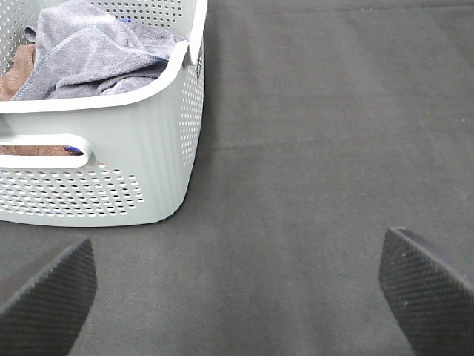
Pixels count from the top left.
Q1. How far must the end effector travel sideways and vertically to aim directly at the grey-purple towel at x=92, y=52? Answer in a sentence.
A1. You'd go 16.5 centimetres left and 3.9 centimetres up.

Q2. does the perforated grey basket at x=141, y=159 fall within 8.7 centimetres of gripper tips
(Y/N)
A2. N.

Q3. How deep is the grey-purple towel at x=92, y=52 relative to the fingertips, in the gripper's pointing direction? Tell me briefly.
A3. 35.8 centimetres more.

